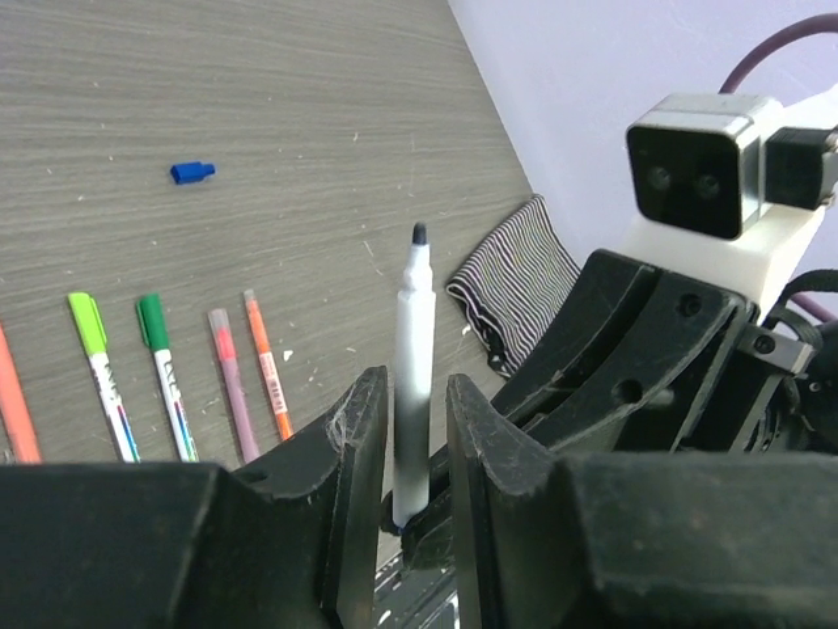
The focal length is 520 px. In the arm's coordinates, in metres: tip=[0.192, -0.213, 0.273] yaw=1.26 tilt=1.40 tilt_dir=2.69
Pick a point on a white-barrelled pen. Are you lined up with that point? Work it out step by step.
White-barrelled pen: pixel (417, 298)
Spot straight below the gripper: (147, 479)
Gap right in the image ≈ -0.024 m (as if seen from straight overhead; perspective puts the point's pixel right of the landing spot)
Gap up in the image ≈ 0.005 m
Image right, in the arm's axes = (cos(yaw), sin(yaw)) = (cos(1.26), sin(1.26)) = (0.306, 0.952)
Image up, in the arm's axes = (-sin(yaw), cos(yaw)) = (-0.952, 0.306)
Move = gap right × image right + gap up × image up = -0.024 × (0.306, 0.952) + 0.005 × (-0.952, 0.306) = (-0.012, -0.021) m
New position = tip + move = (0.192, -0.213) + (-0.012, -0.021) = (0.180, -0.234) m
Length of the move = √((-0.012)² + (-0.021)²) = 0.024 m
Lined up (within 0.02 m)? 0.024 ≥ 0.02, so no
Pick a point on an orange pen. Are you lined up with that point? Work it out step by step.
Orange pen: pixel (13, 402)
Spot straight below the gripper: (147, 479)
Gap right in the image ≈ -0.082 m
Gap up in the image ≈ 0.033 m
Image right, in the arm's axes = (cos(yaw), sin(yaw)) = (cos(1.26), sin(1.26)) = (0.306, 0.952)
Image up, in the arm's axes = (-sin(yaw), cos(yaw)) = (-0.952, 0.306)
Move = gap right × image right + gap up × image up = -0.082 × (0.306, 0.952) + 0.033 × (-0.952, 0.306) = (-0.057, -0.068) m
New position = tip + move = (0.192, -0.213) + (-0.057, -0.068) = (0.135, -0.281) m
Length of the move = √((-0.057)² + (-0.068)²) = 0.089 m
Lined up (within 0.02 m)? 0.089 ≥ 0.02, so no
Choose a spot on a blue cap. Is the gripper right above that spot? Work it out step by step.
Blue cap: pixel (185, 173)
Spot straight below the gripper: (147, 479)
Gap right in the image ≈ -0.028 m (as if seen from straight overhead; perspective puts the point's pixel right of the landing spot)
Gap up in the image ≈ 0.229 m
Image right, in the arm's axes = (cos(yaw), sin(yaw)) = (cos(1.26), sin(1.26)) = (0.306, 0.952)
Image up, in the arm's axes = (-sin(yaw), cos(yaw)) = (-0.952, 0.306)
Move = gap right × image right + gap up × image up = -0.028 × (0.306, 0.952) + 0.229 × (-0.952, 0.306) = (-0.227, 0.043) m
New position = tip + move = (0.192, -0.213) + (-0.227, 0.043) = (-0.035, -0.170) m
Length of the move = √((-0.227)² + 0.043²) = 0.231 m
Lined up (within 0.02 m)? 0.231 ≥ 0.02, so no
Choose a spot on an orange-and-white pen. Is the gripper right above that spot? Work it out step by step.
Orange-and-white pen: pixel (257, 326)
Spot straight below the gripper: (147, 479)
Gap right in the image ≈ 0.052 m
Gap up in the image ≈ 0.123 m
Image right, in the arm's axes = (cos(yaw), sin(yaw)) = (cos(1.26), sin(1.26)) = (0.306, 0.952)
Image up, in the arm's axes = (-sin(yaw), cos(yaw)) = (-0.952, 0.306)
Move = gap right × image right + gap up × image up = 0.052 × (0.306, 0.952) + 0.123 × (-0.952, 0.306) = (-0.101, 0.087) m
New position = tip + move = (0.192, -0.213) + (-0.101, 0.087) = (0.091, -0.126) m
Length of the move = √((-0.101)² + 0.087²) = 0.133 m
Lined up (within 0.02 m)? 0.133 ≥ 0.02, so no
